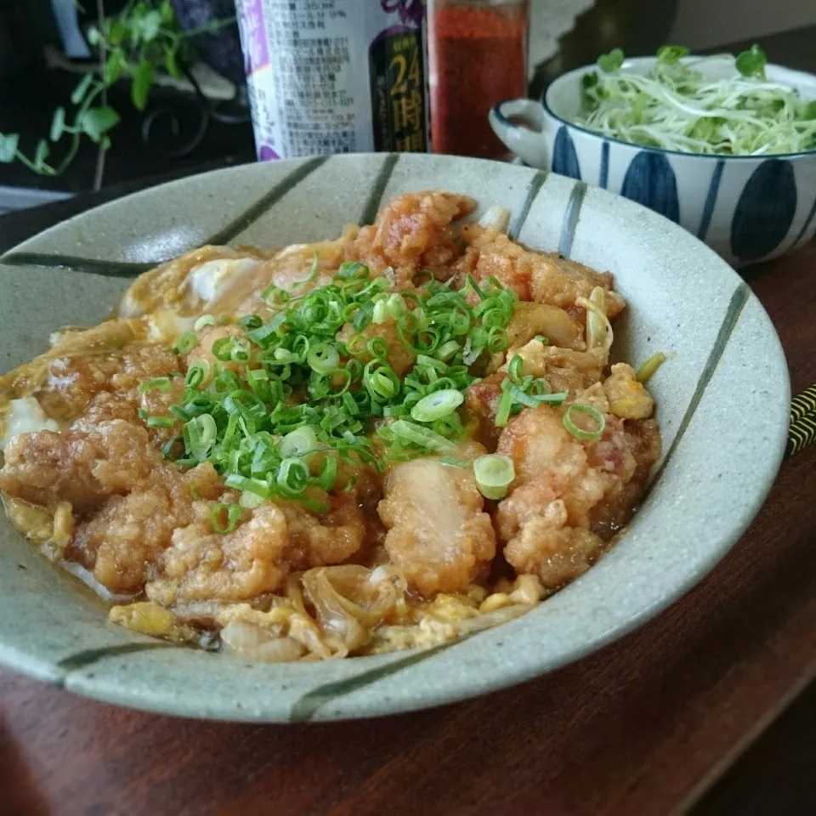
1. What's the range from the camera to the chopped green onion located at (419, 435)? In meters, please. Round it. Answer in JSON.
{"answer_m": 0.32}
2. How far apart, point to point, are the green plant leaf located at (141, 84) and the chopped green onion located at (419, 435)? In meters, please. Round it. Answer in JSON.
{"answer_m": 0.32}
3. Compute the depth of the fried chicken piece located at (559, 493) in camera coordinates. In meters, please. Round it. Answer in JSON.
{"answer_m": 0.30}
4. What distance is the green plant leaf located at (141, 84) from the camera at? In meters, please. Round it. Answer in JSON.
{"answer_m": 0.57}
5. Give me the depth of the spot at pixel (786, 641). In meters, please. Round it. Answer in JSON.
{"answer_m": 0.29}
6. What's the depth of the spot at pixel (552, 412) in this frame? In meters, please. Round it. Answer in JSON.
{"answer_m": 0.32}
